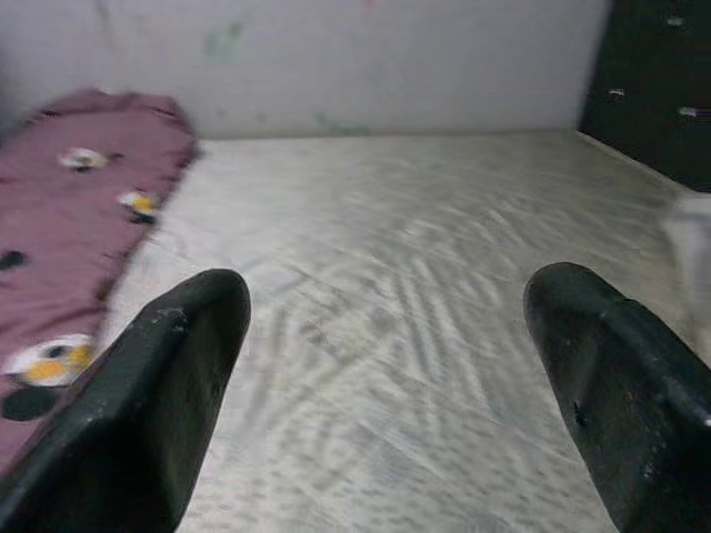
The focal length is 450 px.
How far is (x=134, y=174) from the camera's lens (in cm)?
100.2

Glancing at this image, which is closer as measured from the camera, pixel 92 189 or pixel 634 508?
pixel 634 508

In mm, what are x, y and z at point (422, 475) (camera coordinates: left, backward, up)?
(-63, -433, -199)

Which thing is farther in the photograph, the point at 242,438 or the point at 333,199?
the point at 333,199

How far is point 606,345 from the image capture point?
2.86 inches

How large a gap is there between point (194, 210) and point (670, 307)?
856mm

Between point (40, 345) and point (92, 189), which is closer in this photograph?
point (40, 345)

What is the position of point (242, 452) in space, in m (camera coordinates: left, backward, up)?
(0.115, -0.454, -0.185)

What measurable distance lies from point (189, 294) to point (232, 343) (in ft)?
0.061

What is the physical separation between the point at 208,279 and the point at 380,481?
395 mm

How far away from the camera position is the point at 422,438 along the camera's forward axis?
1.535 ft

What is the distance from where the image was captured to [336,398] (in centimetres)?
51.2

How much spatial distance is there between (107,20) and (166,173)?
0.490 meters

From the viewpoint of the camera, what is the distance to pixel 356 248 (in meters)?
0.798

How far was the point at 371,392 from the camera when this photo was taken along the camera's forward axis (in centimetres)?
52.0

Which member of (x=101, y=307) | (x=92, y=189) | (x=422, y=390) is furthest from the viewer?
(x=92, y=189)

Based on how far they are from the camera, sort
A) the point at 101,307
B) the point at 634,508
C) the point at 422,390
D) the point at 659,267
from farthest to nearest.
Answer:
1. the point at 659,267
2. the point at 101,307
3. the point at 422,390
4. the point at 634,508

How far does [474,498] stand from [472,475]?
22 mm

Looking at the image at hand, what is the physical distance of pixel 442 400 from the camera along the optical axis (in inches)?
20.12

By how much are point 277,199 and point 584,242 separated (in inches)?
24.25

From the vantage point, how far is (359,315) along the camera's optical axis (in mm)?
638

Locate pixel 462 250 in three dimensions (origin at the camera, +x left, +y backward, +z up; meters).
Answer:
(-0.185, -0.794, 0.032)

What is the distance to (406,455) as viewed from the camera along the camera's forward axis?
0.450 m
